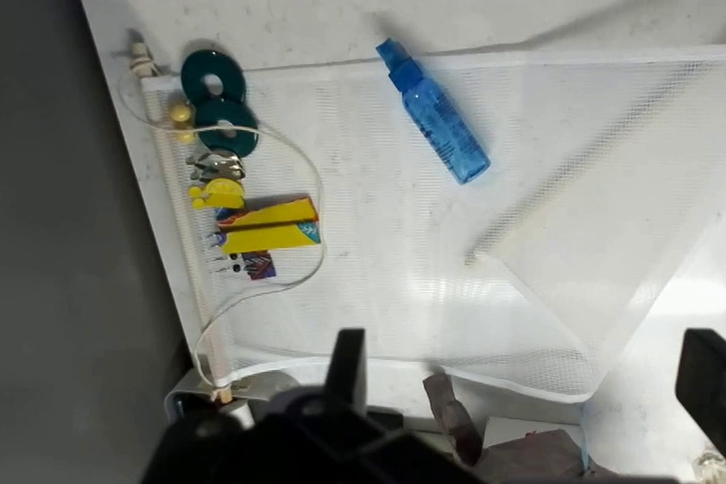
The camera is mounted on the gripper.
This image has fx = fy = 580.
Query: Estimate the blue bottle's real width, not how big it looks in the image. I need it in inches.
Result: 1.4
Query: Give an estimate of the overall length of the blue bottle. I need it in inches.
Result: 4.9
